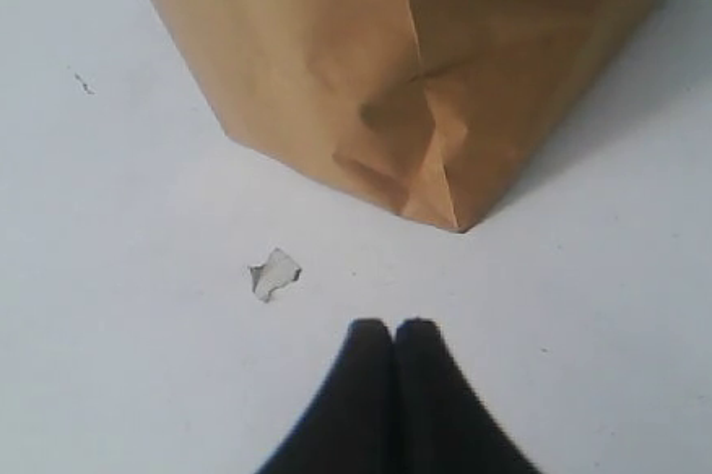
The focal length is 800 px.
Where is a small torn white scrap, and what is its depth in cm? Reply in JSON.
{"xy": [280, 270], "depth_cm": 32.2}
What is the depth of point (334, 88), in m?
0.281
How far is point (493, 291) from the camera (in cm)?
28.9
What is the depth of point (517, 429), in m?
0.251
